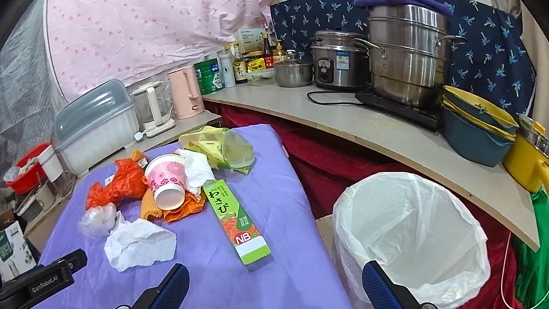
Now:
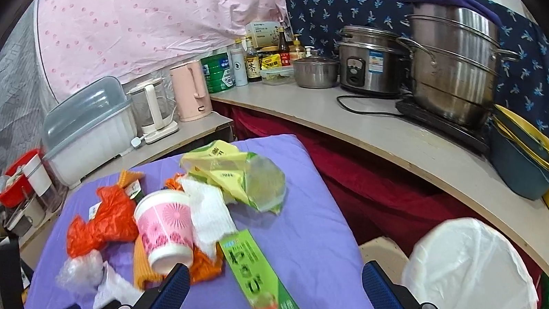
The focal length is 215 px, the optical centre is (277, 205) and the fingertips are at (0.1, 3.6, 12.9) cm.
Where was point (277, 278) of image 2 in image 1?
[239, 204]
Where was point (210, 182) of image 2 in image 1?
[199, 151]
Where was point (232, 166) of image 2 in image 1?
[213, 138]
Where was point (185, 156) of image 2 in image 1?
[181, 135]
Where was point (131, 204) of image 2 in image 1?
[141, 171]
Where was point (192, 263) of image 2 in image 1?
[183, 200]
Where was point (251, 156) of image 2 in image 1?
[226, 130]
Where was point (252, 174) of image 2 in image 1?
[226, 142]
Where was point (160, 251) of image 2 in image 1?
[163, 187]
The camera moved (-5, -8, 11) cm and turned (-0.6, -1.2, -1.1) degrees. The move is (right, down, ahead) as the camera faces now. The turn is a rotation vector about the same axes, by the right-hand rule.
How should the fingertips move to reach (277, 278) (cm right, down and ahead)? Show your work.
Match in image 1: (239, 204)
Lens distortion: small
Without the rotation = (239, 204) rotated by (0.6, 1.2, 1.1) degrees = (244, 201)
Disparity in y = 201 - 278 = -77 px
Pixels from centre = 201 - 205 = -4 px
Depth = (focal length * move down - pixels from centre * move ahead) / disparity = (215 * (-8) - (-4) * 11) / (-77) = (-1720 - (-44)) / (-77) = -1676 / (-77) = 21.8 cm
Right of the camera ~ 0.0 cm
Down from the camera ~ 7.6 cm
From the fingertips = (right, down, depth) - fingertips = (0.0, 7.6, 21.8) - (0.1, 3.6, 12.9) = (-0.1, 4.0, 8.9) cm
Would the fingertips close on that exact spot? no
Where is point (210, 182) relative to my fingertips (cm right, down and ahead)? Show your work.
Match in image 1: (199, 151)
Lens distortion: too large to triangulate
Depth by eye ~ 27.2 cm
Right of the camera ~ -8.8 cm
Down from the camera ~ -3.1 cm
From the fingertips = (right, down, depth) - fingertips = (-8.8, -3.1, 27.2) - (0.1, 3.6, 12.9) = (-8.9, -6.7, 14.3) cm
Would the fingertips close on that exact spot? no
